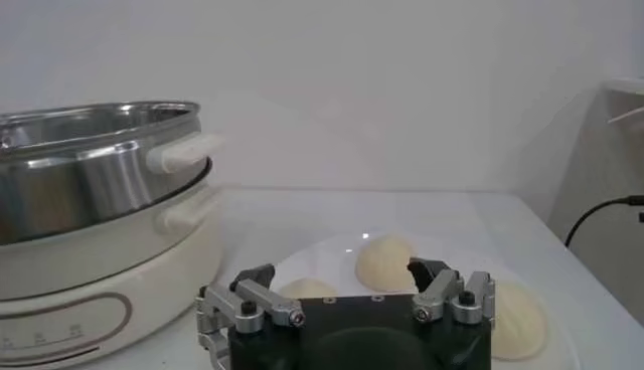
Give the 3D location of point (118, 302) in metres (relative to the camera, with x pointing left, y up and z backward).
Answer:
(0.203, -0.109, -0.323)

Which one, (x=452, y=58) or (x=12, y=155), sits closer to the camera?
(x=12, y=155)

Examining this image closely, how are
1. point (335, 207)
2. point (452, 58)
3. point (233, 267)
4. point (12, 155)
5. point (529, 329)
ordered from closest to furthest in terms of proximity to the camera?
point (12, 155) < point (529, 329) < point (233, 267) < point (452, 58) < point (335, 207)

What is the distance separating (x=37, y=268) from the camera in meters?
0.293

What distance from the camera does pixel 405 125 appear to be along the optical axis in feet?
2.031

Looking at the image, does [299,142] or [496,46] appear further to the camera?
[299,142]

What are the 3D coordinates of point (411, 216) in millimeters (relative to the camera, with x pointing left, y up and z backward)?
(-152, -45, -586)

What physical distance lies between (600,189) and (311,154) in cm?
54.2

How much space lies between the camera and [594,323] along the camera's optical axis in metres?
0.341

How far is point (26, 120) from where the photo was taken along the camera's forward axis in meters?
0.448

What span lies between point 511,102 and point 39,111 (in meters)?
0.730

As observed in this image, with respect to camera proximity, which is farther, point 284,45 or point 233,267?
point 284,45

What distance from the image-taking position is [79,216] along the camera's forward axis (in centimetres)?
30.0

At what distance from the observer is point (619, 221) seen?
517 mm

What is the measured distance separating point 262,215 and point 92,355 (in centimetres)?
34.0

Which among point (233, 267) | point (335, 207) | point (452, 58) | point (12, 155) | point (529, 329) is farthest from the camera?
point (335, 207)

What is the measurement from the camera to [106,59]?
682mm

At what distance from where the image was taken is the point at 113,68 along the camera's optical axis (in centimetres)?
68.7

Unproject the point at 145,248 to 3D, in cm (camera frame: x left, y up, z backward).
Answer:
(18.6, -5.9, -34.1)

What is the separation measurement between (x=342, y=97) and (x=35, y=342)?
53.8cm

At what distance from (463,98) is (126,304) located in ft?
1.893

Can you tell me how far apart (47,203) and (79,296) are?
88mm

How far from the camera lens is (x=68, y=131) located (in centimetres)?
47.9
